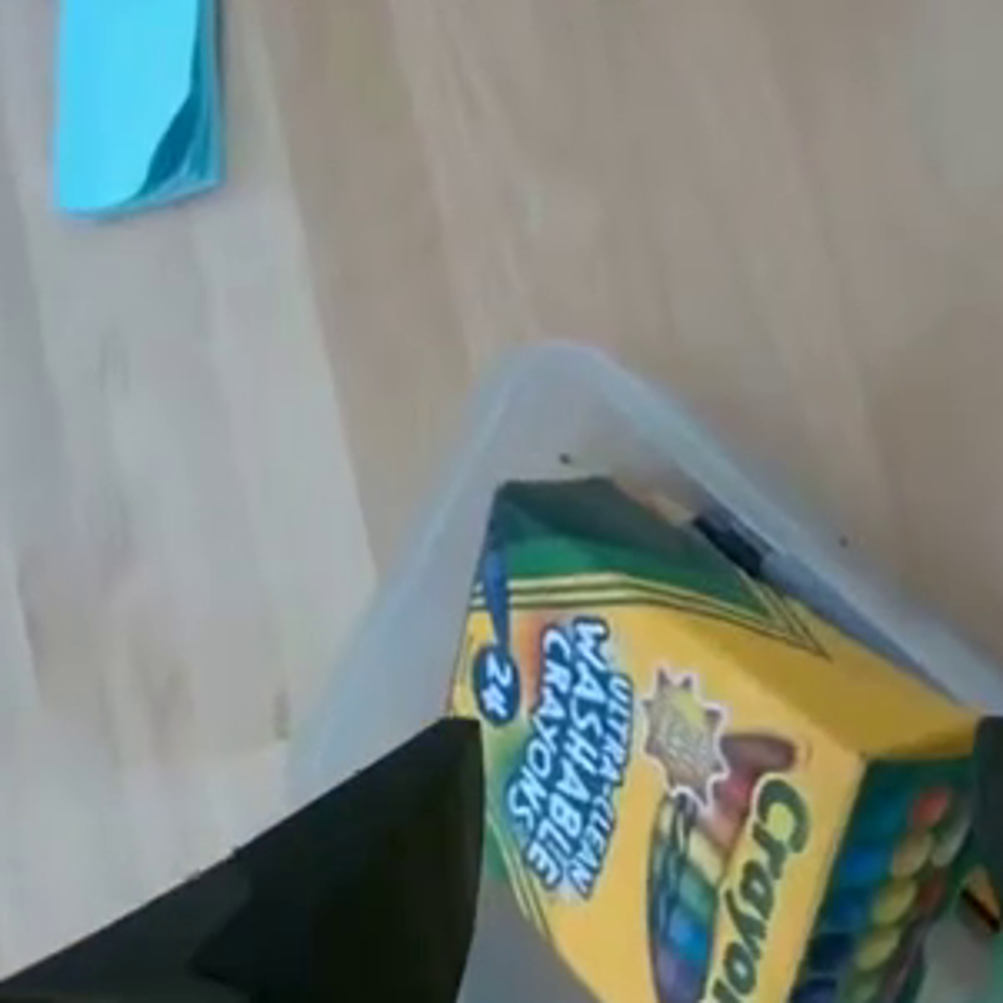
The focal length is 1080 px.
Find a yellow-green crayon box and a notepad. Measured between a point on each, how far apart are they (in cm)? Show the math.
Yellow-green crayon box: at (698, 724), depth ~ 16.6 cm
Notepad: at (141, 151), depth ~ 32.3 cm
Difference across the image ~ 21.9 cm
Depth difference = 32.3 - 16.6 = 15.7 cm
Straight-line distance = sqrt(difference across the image**2 + depth difference**2) = sqrt(21.9**2 + 15.7**2) = 26.9 cm
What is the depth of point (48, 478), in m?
0.380
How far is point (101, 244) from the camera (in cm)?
35.3
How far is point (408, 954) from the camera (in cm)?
8.2
